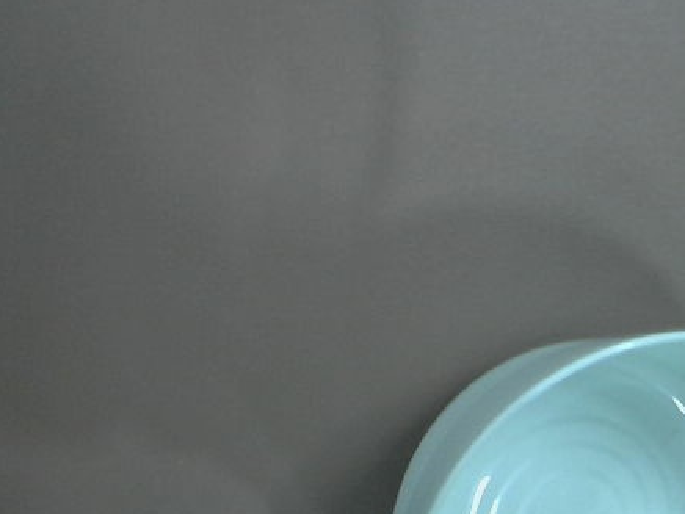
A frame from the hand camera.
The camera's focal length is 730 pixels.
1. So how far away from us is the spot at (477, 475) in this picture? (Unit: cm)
20.5cm
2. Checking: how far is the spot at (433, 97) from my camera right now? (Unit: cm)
18.8cm
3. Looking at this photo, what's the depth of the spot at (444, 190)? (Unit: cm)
19.1cm
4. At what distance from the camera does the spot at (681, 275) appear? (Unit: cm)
20.0cm
